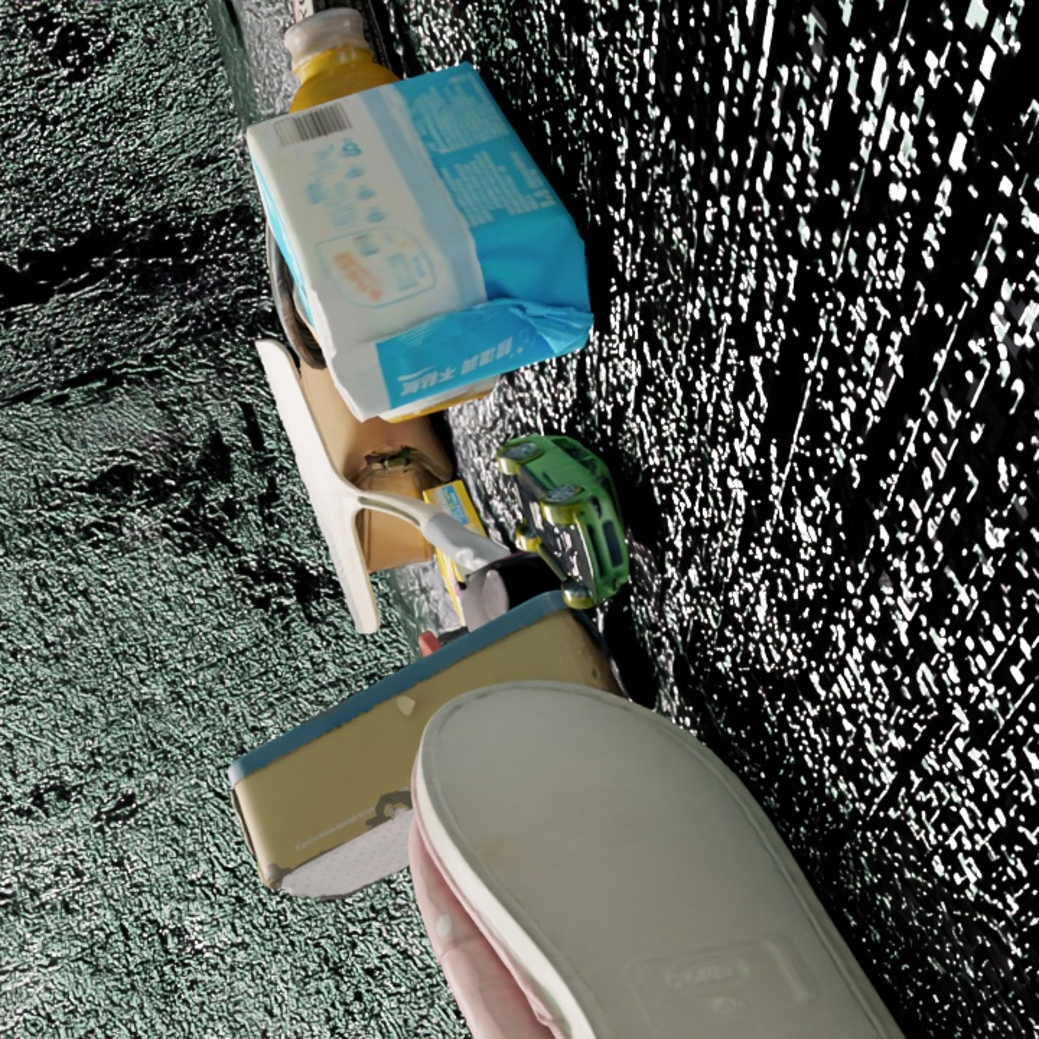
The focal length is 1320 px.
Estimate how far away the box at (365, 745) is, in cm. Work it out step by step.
Edge pixels: (252, 852), (608, 657)
True span ≈ 17.5 cm
Apparent span = √((608 - 252)² + (852 - 657)²) = 406 px
Depth = focal length × true span / apparent span = 1320 × 17.5 / 406 = 56.9 cm
